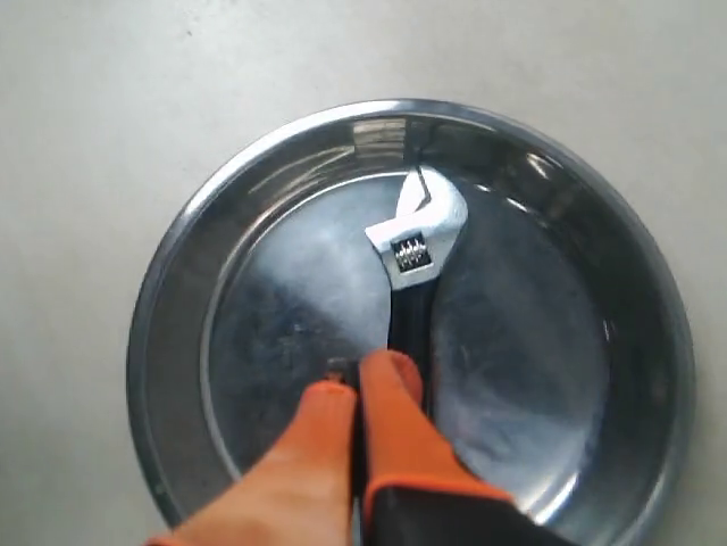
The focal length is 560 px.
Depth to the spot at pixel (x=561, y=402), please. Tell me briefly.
Maybe 10.2 in.
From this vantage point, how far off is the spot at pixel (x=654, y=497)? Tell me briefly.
Maybe 8.5 in.
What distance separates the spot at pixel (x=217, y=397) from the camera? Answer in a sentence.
I'd say 11.0 in.
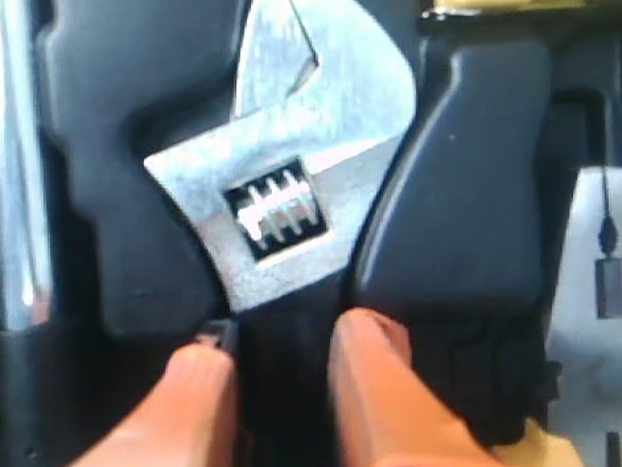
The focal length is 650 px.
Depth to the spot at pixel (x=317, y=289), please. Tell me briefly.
Maybe 4.4 in.
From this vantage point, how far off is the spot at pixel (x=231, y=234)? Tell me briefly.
Maybe 4.3 in.
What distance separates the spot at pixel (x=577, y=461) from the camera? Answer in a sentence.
I'd say 4.7 in.
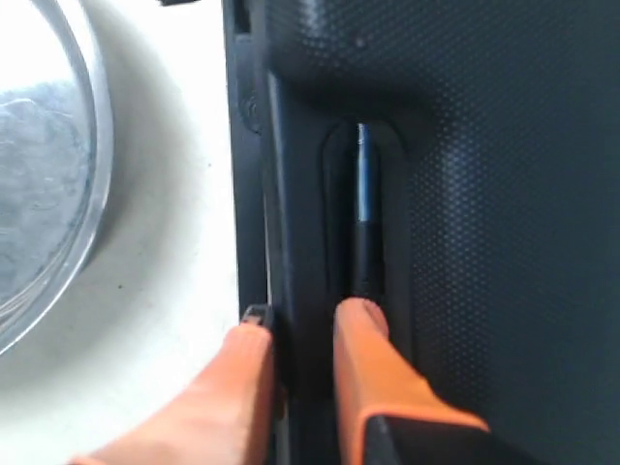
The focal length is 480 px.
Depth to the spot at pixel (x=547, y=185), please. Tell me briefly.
Maybe 4.5 in.
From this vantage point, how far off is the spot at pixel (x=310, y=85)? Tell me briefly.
Maybe 3.9 in.
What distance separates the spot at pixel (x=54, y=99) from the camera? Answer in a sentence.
I'd say 9.3 in.
